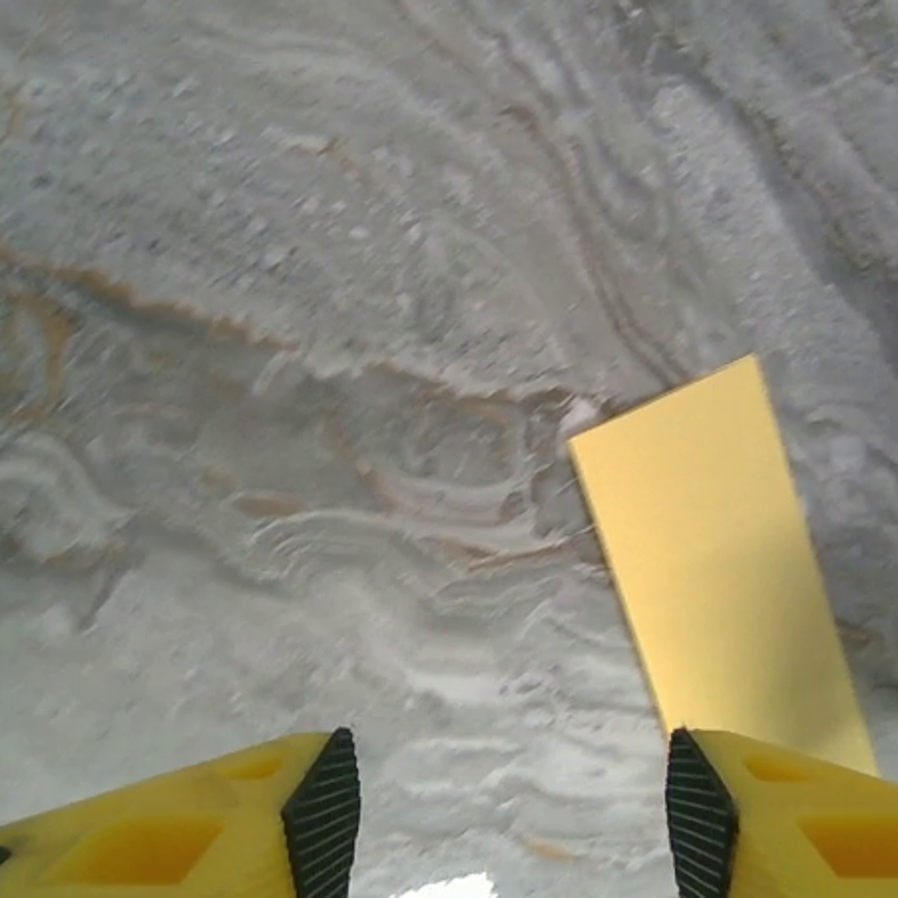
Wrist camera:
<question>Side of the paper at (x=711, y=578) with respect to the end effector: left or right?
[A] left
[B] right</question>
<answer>B</answer>
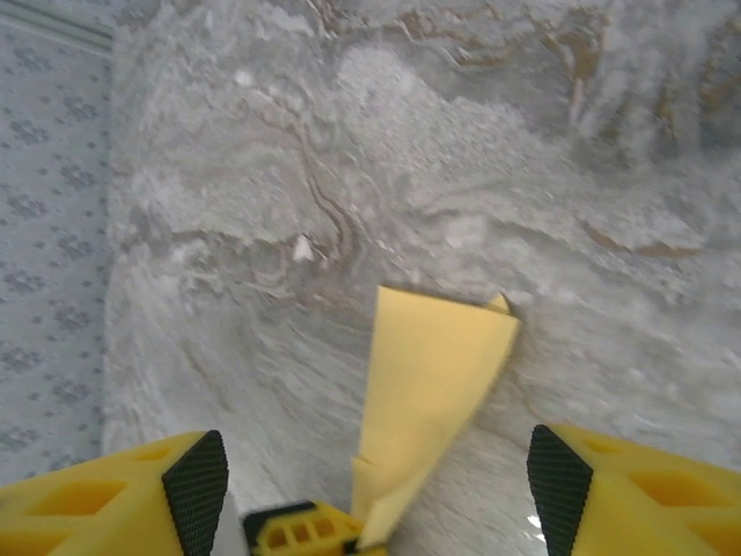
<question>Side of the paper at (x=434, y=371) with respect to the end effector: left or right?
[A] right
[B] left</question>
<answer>A</answer>
